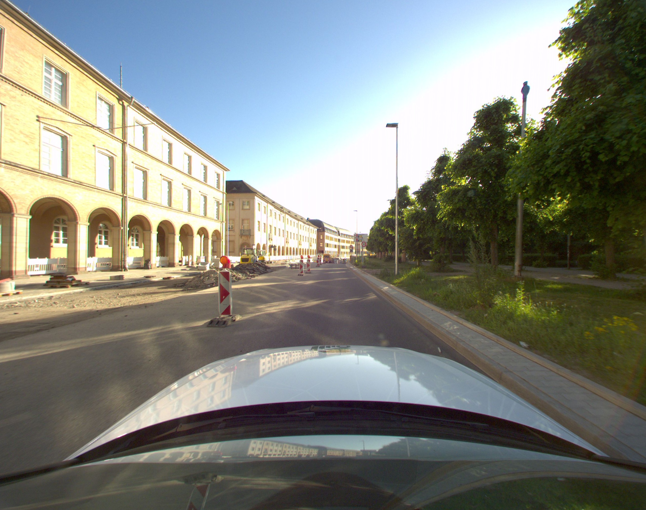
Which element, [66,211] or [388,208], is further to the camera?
[388,208]

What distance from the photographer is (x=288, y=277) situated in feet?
54.4

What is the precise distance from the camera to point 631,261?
22.8 m

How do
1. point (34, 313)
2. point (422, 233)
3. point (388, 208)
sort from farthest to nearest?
1. point (388, 208)
2. point (422, 233)
3. point (34, 313)

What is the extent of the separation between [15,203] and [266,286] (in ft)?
45.3

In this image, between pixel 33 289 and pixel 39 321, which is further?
pixel 33 289

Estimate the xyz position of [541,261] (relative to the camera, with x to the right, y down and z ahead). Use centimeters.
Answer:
(2467, 86, 2792)

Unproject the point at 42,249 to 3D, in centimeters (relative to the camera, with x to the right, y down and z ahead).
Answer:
(-1924, -28, 1630)

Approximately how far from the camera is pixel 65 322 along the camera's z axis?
629 centimetres

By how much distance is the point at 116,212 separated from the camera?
18.4 m

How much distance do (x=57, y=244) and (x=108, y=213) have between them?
3.86 meters

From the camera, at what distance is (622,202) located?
7242 mm

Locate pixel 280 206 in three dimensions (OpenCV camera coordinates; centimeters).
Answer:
(-1413, -1387, 7232)

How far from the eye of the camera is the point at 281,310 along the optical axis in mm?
6597

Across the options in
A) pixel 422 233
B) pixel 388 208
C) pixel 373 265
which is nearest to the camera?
pixel 422 233

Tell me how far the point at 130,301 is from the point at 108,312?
1958 millimetres

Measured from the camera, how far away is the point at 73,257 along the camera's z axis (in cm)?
1559

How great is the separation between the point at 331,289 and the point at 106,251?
2182 centimetres

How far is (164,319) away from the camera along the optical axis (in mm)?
5798

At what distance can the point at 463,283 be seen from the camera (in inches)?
222

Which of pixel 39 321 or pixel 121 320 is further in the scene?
pixel 39 321

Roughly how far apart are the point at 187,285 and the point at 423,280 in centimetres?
1199

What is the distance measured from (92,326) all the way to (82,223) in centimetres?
1572
